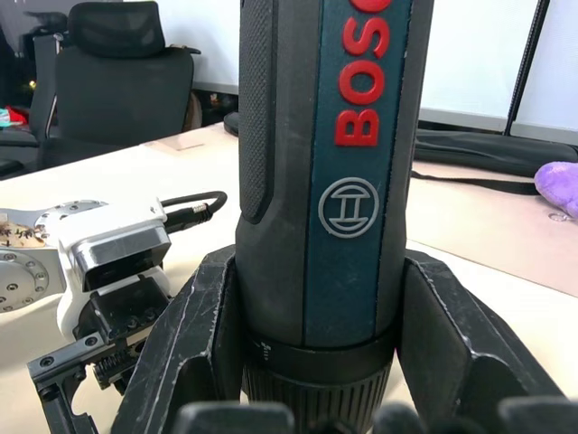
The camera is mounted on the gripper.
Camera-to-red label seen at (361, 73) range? 6.1 cm
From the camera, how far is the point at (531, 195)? 45.9 cm
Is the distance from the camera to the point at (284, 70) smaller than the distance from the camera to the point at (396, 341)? Yep
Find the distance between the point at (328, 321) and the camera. 7.0 cm
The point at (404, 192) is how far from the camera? 6.9 cm
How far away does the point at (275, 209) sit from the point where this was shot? 6.6 cm
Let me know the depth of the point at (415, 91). 6.4 cm
